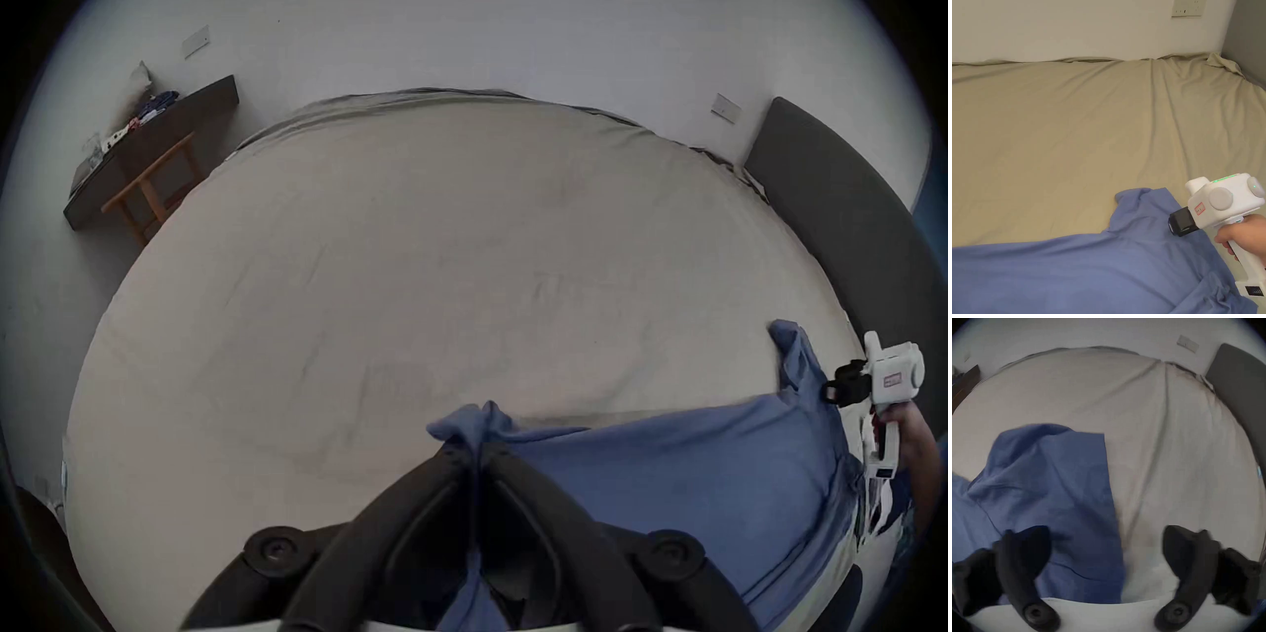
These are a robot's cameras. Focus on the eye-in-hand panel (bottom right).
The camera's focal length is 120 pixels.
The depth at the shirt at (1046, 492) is 11.9 centimetres.
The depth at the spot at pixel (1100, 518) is 11.2 centimetres.
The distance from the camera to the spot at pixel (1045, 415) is 16.4 centimetres.
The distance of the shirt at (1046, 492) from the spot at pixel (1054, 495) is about 1.2 centimetres.
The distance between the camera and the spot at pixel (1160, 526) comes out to 11.8 centimetres.
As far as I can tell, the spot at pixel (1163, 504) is 12.8 centimetres from the camera.
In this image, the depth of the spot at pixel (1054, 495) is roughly 11.8 centimetres.
